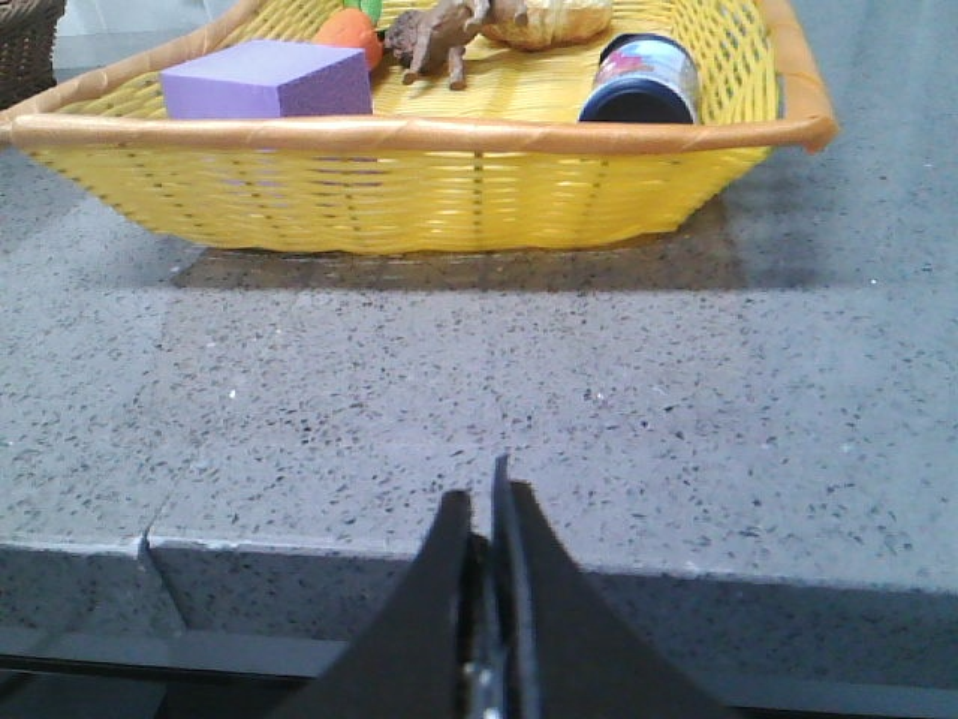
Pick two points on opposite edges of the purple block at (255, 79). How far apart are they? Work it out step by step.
Real span ≈ 8.2 cm
Edge pixels: (160, 81), (367, 77)
Span in the image = √((367 − 160)² + (81 − 77)²) = 207 px
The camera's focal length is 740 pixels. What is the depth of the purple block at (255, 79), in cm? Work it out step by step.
Depth = focal length × real span ÷ span in the image = 740 × 8.2 ÷ 207 = 29.3 cm
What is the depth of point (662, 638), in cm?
18.2
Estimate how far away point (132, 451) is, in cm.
22.0
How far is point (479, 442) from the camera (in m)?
0.211
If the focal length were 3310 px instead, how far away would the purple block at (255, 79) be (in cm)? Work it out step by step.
Depth = focal length × real span ÷ span in the image = 3310 × 8.2 ÷ 207 = 131.1 cm
